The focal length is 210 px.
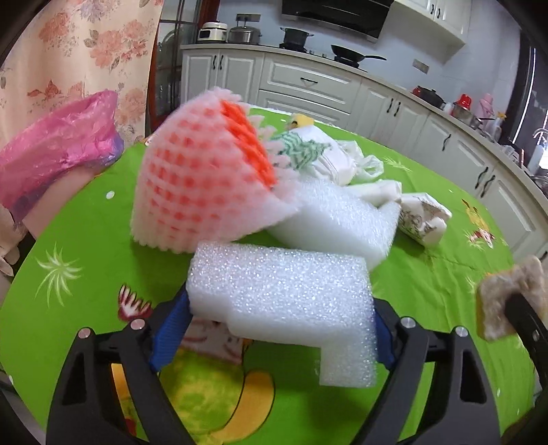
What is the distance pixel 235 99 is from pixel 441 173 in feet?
4.453

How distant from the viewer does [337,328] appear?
0.243ft

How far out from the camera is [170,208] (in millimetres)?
95

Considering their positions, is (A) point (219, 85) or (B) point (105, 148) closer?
(B) point (105, 148)

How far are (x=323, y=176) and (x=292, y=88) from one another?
1.554 meters

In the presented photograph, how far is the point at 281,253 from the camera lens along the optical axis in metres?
0.095

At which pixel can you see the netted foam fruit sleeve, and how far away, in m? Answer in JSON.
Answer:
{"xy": [202, 178], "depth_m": 0.085}

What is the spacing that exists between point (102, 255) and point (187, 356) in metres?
0.105

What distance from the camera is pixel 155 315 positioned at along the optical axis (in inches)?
2.96

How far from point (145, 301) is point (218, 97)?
5.09 inches

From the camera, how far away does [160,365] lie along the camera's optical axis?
59 mm

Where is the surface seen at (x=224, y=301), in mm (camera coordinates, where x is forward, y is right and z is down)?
(79, -19, 30)

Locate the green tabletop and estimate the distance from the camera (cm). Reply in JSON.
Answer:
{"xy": [428, 281], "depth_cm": 16.2}

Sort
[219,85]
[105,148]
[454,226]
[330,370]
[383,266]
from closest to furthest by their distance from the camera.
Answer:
[330,370] < [383,266] < [105,148] < [454,226] < [219,85]

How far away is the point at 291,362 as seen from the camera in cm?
10.7

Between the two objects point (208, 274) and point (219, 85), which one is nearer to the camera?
point (208, 274)

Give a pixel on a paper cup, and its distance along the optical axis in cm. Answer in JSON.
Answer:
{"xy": [423, 223], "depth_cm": 17.1}

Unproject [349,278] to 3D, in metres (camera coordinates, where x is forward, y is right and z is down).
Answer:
(0.091, 0.036, 0.024)

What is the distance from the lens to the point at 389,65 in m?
1.324

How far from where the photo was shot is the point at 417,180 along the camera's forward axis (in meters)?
0.314
